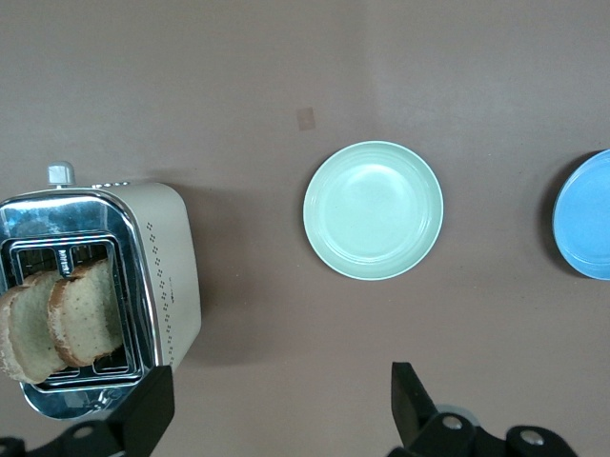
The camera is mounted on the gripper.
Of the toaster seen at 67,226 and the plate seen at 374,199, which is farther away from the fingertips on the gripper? plate
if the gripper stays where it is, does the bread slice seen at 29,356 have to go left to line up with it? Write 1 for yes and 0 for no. 0
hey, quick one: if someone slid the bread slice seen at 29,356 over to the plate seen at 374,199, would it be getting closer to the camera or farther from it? farther
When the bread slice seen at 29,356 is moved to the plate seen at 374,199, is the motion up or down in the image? up
